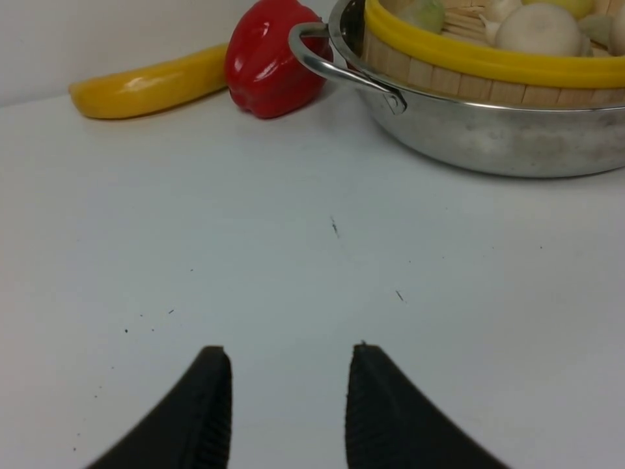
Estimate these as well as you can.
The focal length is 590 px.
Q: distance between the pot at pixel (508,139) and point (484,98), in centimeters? 2.7 centimeters
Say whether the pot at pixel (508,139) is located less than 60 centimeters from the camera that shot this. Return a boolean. true
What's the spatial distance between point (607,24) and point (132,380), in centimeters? 38.7 centimeters
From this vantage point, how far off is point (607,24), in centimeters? 42.1 centimeters
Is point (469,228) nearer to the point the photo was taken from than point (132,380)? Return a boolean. false
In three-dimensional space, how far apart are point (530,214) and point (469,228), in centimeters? 3.9 centimeters
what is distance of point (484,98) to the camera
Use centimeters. 33.7 centimeters
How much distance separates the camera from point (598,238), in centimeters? 33.9 centimeters
